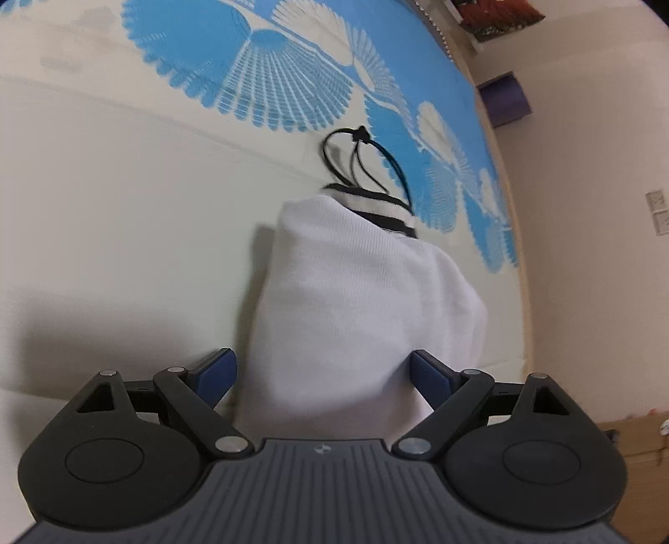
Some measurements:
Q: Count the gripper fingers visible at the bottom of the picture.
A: Two fingers
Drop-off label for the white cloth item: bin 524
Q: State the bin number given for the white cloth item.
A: Bin 524
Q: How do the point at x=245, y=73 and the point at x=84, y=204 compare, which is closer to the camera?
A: the point at x=84, y=204
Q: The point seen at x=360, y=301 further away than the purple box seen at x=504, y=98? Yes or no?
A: no
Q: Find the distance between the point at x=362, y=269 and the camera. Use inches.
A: 5.7 inches
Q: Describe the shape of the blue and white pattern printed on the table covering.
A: The pattern is made of fan or scallop shapes with radiating lines.
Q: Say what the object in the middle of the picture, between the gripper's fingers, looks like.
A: It is a white fabric item, like a small cloth pouch or bundle, with a black cord at the top.
